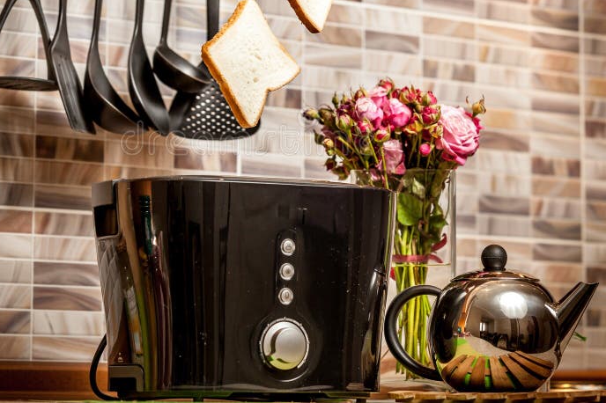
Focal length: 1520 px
(1) What distance is there between the glass vase located at x=418, y=245 and the flower bouquet located at x=403, y=168?
Solution: 0.09 meters
(2) Tell which of the flower bouquet and the glass vase is physically bigger.
Solution: the flower bouquet
(3) In this picture, how far from the camera is the stainless steel teapot?
Solution: 1.45 meters
(4) Measure the width of the flower bouquet from the image.
Solution: 0.16 meters
